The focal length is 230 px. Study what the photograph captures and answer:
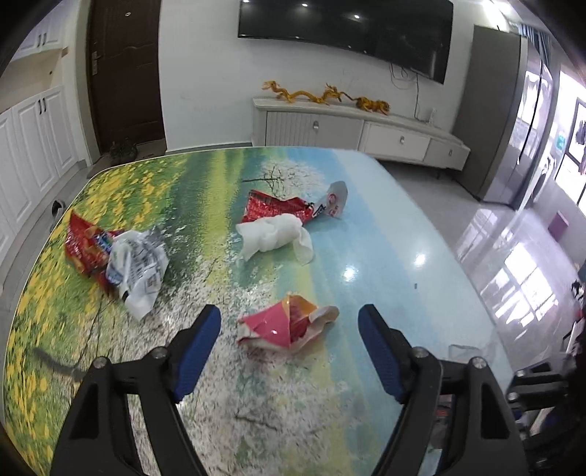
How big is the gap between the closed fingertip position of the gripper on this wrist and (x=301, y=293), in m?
0.058

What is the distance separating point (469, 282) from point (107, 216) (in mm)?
487

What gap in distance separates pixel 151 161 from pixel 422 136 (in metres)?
1.667

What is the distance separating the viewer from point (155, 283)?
6.42 inches

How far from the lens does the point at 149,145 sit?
1616mm

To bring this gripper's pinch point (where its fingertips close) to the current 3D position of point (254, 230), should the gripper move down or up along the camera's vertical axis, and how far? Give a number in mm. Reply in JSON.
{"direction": "up", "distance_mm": 48}

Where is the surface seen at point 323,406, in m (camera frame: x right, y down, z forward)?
(0.023, 0.108, 0.123)

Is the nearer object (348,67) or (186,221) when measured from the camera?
(186,221)

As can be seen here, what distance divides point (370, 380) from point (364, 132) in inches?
55.73

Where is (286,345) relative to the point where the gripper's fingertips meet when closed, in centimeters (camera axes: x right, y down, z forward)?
(-0.2, 2.5, -0.3)

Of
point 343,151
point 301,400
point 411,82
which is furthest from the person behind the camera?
point 411,82

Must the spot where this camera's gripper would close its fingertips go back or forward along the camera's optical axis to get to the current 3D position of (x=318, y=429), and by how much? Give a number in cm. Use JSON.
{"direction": "back", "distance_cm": 2.0}

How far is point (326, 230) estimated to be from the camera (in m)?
0.246

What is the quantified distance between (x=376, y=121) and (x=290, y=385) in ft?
4.793

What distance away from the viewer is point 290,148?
405 millimetres

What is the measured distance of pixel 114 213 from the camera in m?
0.243

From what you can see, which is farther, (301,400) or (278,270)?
(278,270)

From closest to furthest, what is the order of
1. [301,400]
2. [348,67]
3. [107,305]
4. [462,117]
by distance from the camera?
[301,400], [107,305], [348,67], [462,117]

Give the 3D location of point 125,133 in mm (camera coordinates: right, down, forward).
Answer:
(-1597, -1097, 1532)

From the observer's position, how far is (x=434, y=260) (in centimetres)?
22.8

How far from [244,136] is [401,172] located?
3.976 ft

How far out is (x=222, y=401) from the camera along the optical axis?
11.9 cm

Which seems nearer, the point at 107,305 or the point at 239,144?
the point at 107,305

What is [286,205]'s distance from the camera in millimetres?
237

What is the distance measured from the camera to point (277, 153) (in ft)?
1.260

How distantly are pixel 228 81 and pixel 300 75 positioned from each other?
0.456 m

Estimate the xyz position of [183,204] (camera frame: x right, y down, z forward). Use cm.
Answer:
(-13.6, -5.4, 26.1)
